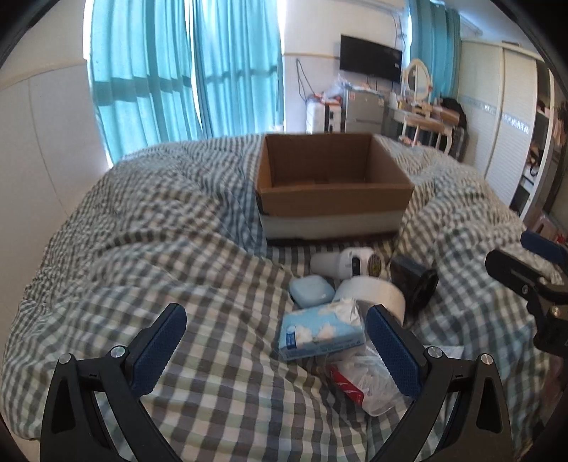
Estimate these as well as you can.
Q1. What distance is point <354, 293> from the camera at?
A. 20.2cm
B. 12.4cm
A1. A.

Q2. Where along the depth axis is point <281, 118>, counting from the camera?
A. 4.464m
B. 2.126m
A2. B.

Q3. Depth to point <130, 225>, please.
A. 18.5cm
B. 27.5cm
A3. B.

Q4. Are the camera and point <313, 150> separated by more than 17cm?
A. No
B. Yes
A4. B.

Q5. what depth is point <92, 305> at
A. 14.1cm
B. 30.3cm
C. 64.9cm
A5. A.

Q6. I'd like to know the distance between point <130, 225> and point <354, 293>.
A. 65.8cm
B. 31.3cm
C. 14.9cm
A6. B.

